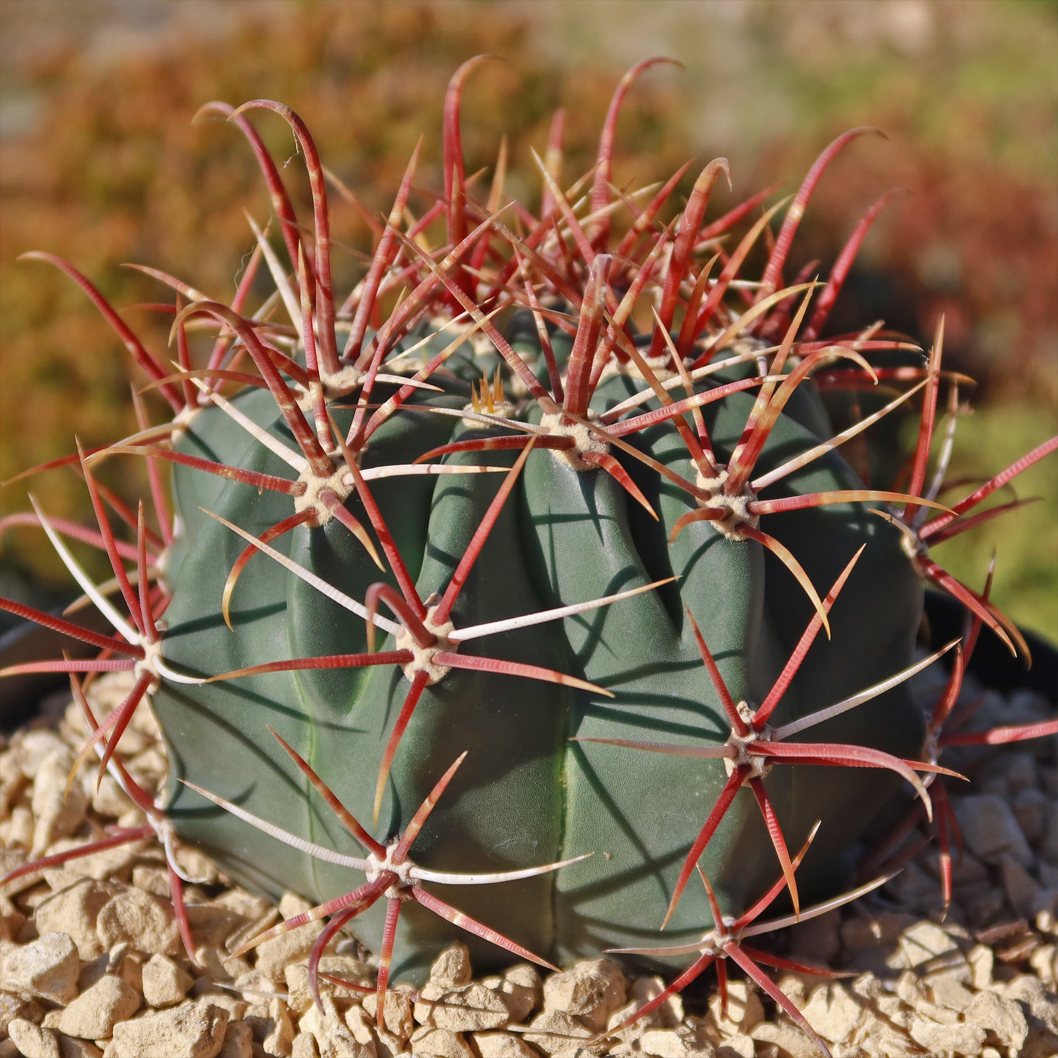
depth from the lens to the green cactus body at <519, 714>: 219 mm
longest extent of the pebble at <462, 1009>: 12 mm
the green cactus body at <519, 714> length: 97 mm
